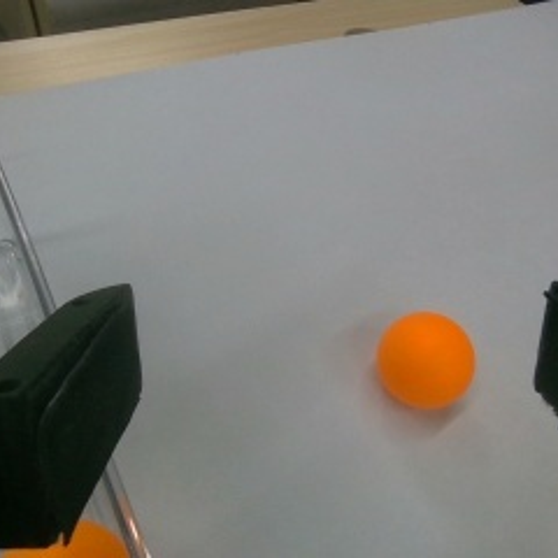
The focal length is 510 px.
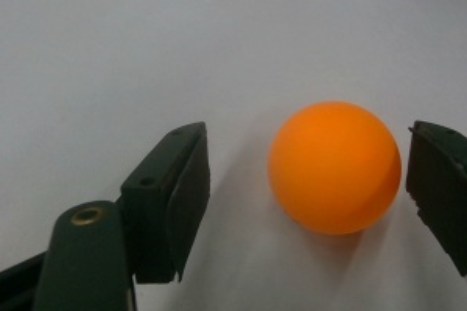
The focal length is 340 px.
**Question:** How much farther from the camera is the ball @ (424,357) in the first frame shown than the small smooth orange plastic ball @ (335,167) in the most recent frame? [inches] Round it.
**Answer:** 4 inches

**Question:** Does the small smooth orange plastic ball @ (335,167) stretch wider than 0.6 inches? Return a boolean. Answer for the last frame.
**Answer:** true

